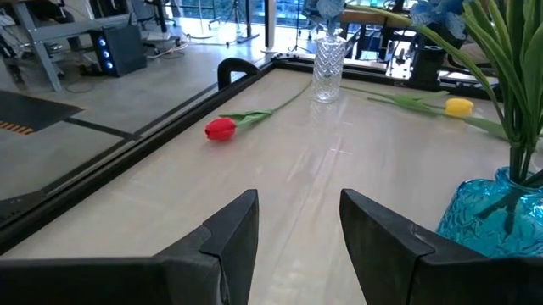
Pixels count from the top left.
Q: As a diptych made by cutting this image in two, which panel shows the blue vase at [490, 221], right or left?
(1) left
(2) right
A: 2
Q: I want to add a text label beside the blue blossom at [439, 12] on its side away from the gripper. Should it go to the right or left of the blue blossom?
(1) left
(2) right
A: 2
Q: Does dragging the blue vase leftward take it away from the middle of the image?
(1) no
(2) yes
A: 1
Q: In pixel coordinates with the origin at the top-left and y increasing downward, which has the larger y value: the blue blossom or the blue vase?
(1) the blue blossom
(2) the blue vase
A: 2
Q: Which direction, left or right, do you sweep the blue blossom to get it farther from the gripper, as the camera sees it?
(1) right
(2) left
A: 1
